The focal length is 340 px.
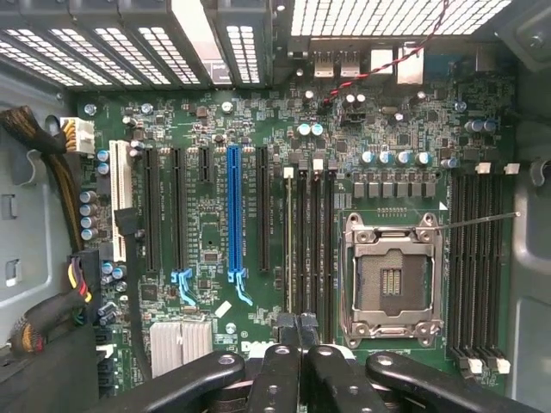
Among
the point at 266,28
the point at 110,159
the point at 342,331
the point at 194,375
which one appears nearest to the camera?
the point at 194,375

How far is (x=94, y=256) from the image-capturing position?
24.6cm

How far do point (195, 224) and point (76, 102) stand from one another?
125mm

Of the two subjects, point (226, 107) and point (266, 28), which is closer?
point (266, 28)

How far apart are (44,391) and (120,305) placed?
79 millimetres

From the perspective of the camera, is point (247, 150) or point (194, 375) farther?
point (247, 150)

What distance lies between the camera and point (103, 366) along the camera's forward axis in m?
0.253

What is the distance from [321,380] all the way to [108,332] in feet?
0.723

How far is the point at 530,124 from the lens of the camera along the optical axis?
0.778 feet

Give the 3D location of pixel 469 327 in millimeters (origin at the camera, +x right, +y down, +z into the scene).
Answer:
(148, 88, 254)

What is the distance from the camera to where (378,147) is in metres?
0.249

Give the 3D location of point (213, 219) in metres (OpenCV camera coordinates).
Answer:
(-0.046, 0.007, 0.253)

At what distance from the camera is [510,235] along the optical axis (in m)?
0.254

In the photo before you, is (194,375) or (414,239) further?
(414,239)

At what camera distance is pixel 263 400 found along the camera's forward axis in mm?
79

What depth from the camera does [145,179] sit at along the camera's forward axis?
0.242 meters

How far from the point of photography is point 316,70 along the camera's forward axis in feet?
0.756

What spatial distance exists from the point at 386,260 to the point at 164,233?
16.7 centimetres

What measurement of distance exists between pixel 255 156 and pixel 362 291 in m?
0.128

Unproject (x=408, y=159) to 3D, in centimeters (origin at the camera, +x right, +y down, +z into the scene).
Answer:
(9.6, -3.7, 24.2)

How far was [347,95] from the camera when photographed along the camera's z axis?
0.807 ft

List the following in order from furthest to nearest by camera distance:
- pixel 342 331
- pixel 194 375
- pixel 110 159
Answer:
pixel 342 331 > pixel 110 159 > pixel 194 375

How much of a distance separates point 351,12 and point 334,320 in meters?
0.204
